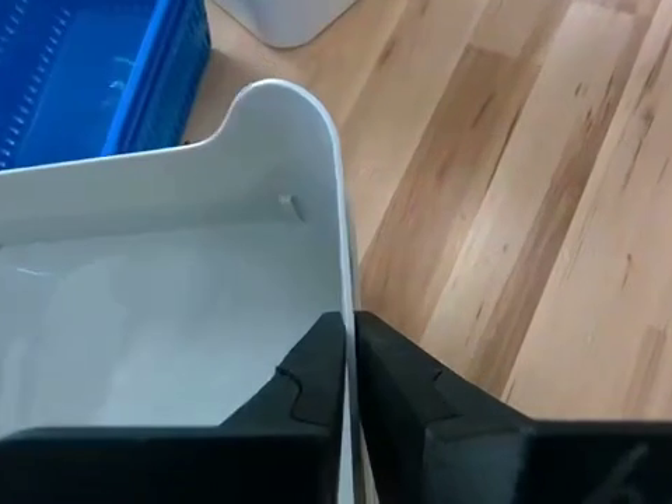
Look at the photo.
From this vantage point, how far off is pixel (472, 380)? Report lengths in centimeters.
~23cm
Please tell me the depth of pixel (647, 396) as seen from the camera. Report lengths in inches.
~9in
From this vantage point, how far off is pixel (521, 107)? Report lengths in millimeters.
~263mm
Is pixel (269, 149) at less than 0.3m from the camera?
yes
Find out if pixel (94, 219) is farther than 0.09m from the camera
yes
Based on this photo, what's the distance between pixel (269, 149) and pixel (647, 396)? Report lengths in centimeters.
~21cm
